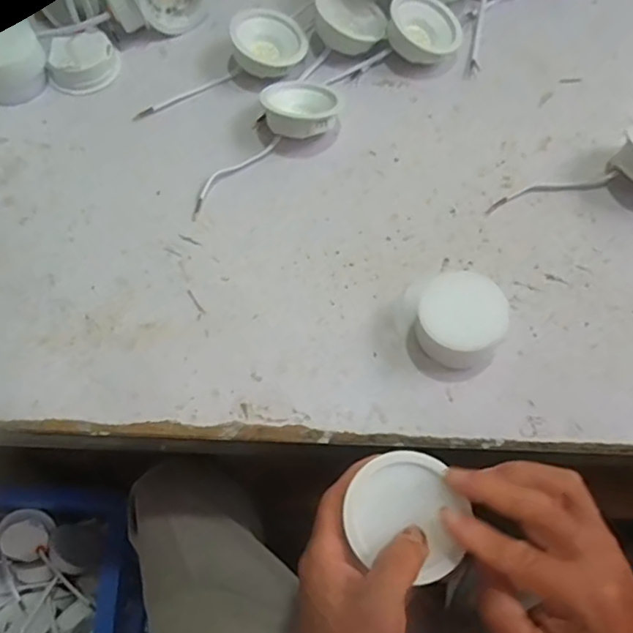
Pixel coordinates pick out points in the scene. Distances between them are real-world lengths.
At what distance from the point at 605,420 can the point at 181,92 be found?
1.485 feet

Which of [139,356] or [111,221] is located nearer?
[139,356]

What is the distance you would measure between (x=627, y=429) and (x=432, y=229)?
205 mm

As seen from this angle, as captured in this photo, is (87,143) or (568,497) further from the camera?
(87,143)

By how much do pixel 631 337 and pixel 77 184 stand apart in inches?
18.26

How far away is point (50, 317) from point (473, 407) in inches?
12.91

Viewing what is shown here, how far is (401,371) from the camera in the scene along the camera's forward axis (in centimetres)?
42.4

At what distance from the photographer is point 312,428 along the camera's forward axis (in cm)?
40.2

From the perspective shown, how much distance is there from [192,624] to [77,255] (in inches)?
12.48

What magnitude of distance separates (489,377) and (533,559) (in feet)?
0.502

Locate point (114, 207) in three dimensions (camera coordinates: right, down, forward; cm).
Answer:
(-17.3, -9.3, 49.0)

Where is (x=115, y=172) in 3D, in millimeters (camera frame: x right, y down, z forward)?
(-177, -126, 505)

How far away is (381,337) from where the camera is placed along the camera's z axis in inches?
17.09

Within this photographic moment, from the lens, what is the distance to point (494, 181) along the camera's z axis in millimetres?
500

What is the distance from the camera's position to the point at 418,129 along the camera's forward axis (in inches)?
20.84

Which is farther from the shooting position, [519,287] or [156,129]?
[156,129]

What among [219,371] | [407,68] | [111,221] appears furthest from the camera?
[407,68]

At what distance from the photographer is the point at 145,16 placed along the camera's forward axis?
0.556 metres

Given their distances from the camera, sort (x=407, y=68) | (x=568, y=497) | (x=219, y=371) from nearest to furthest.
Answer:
(x=568, y=497)
(x=219, y=371)
(x=407, y=68)

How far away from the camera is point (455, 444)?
0.399 meters

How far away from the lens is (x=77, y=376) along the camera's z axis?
0.418 m

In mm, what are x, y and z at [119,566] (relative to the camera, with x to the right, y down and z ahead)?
(-238, 302, 665)

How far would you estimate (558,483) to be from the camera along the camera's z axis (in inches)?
12.28
